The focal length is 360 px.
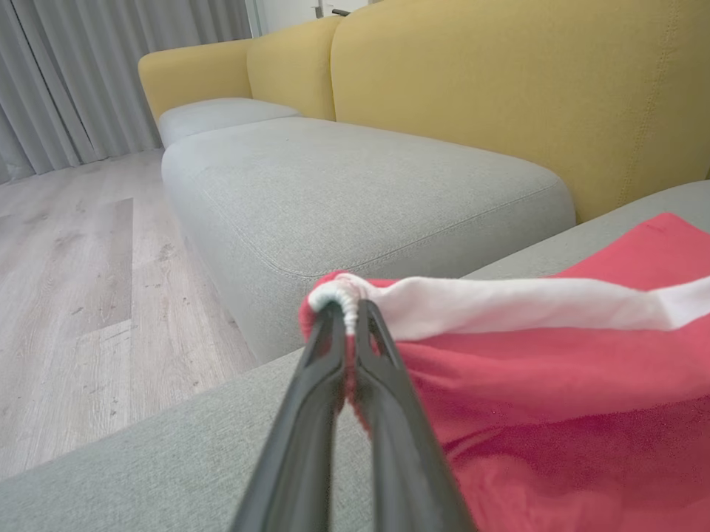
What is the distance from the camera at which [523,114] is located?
725mm

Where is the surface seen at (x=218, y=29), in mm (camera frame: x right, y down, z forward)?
(-1101, -1918, 2930)

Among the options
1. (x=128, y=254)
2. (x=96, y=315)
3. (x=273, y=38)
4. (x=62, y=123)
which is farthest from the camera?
(x=62, y=123)

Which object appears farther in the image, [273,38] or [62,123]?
[62,123]

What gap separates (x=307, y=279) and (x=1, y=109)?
11.147 ft

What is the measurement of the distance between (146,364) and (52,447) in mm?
225

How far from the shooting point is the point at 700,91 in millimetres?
558

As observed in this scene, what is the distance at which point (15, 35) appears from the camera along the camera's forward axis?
234.6 cm

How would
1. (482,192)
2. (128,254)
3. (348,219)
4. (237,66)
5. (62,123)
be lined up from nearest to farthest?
(348,219) < (482,192) < (128,254) < (237,66) < (62,123)

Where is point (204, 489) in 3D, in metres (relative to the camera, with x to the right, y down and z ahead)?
(-0.075, 0.112, 0.171)

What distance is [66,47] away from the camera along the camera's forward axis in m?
2.510

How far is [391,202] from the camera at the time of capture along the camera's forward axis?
0.523 meters

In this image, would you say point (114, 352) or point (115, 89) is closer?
point (114, 352)

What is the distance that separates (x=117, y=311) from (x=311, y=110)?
3.672 ft

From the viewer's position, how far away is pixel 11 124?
2.506 meters

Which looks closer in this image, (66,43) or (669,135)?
(669,135)

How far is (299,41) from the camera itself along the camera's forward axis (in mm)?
1544

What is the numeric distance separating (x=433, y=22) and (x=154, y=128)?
281.9 cm

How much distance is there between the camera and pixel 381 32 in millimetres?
1071

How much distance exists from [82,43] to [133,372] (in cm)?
295.9

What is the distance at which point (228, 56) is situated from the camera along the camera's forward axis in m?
2.266

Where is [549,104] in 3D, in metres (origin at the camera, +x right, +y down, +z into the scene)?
(0.359, -0.297, 0.673)

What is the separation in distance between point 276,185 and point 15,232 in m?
1.783
